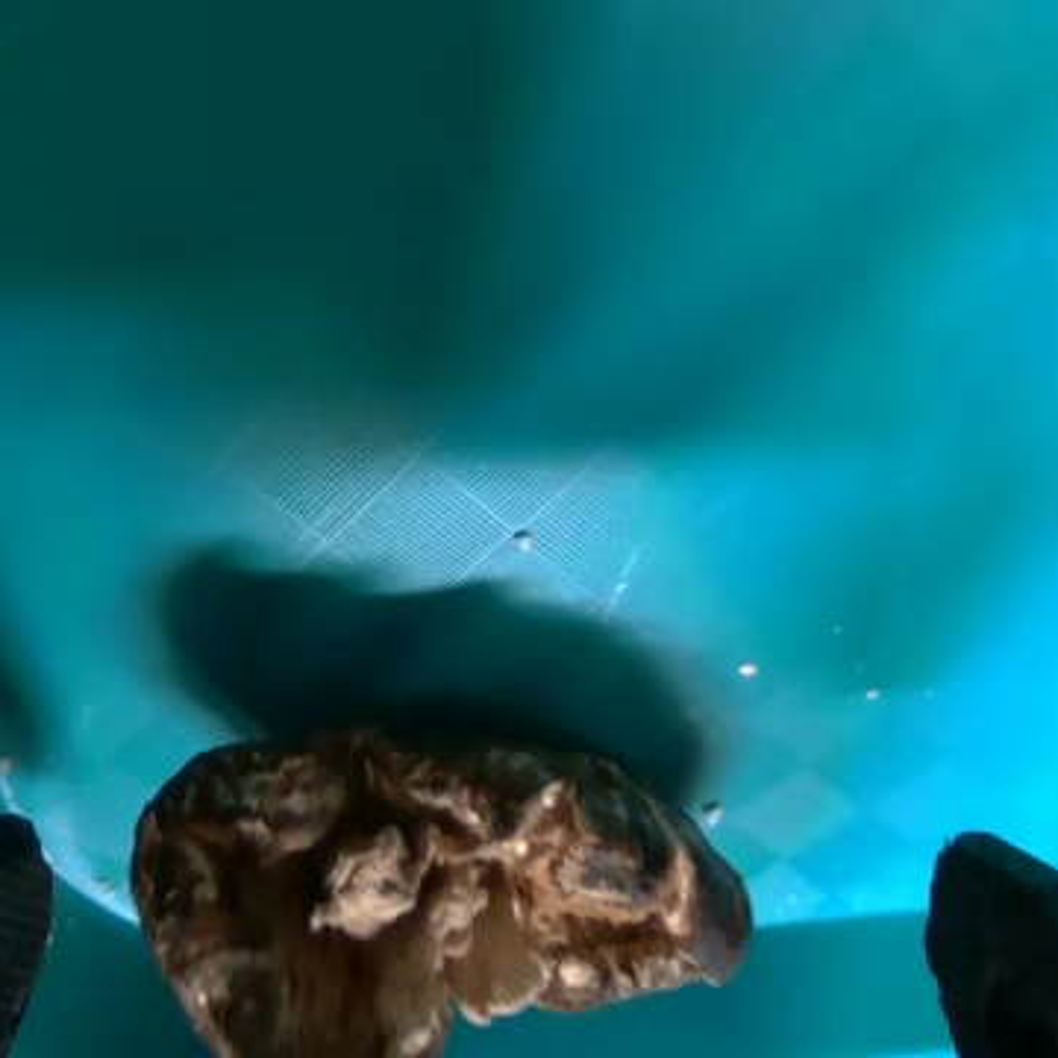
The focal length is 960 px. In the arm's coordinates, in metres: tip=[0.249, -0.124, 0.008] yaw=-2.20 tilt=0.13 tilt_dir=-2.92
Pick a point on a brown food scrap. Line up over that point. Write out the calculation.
Brown food scrap: pixel (430, 880)
Going straight down, the gripper lands at: (483, 868)
Gap right in the picture ≈ -0.006 m
Gap up in the picture ≈ 0.004 m
Picture right, in the arm's axes = (cos(yaw), sin(yaw)) = (cos(-2.20), sin(-2.20)) = (-0.589, -0.808)
Picture up, in the arm's axes = (-sin(yaw), cos(yaw)) = (0.808, -0.589)
Move = gap right * picture right + gap up * picture up = -0.006 * (-0.589, -0.808) + 0.004 * (0.808, -0.589) = (0.007, 0.002) m
New position = tip + move = (0.249, -0.124) + (0.007, 0.002) = (0.256, -0.122) m
Length of the move = sqrt(0.007^2 + 0.002^2) = 0.007 m
Lined up to begin with (within 0.02 m)? 0.007 < 0.02, so yes
